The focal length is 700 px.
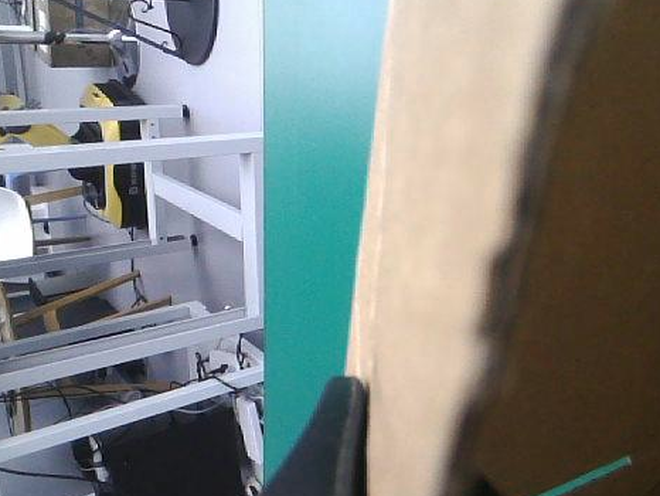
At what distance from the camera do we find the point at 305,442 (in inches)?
3.67

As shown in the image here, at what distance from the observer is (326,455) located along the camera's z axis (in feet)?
0.293

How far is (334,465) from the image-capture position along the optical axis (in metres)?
0.087

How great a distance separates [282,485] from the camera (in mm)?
83
